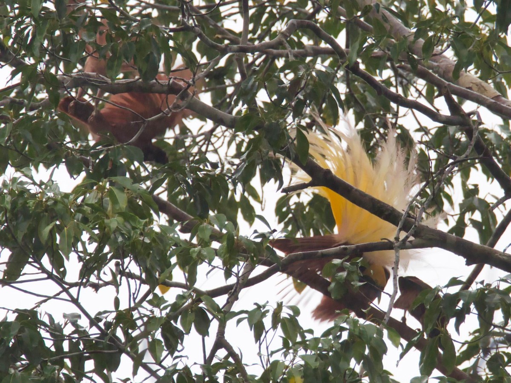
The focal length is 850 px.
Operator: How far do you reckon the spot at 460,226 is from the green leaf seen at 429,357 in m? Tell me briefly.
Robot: Just about 0.9 m.
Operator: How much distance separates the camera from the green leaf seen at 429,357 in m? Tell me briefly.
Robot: About 1.8 m.
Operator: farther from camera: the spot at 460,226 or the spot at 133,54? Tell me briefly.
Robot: Looks like the spot at 460,226.
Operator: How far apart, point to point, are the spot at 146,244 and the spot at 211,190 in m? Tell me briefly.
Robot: Estimated: 0.4 m.
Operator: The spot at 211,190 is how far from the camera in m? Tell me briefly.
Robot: Depth: 2.2 m.
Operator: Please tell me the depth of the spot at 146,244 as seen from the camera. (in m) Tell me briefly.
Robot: Depth: 1.8 m.
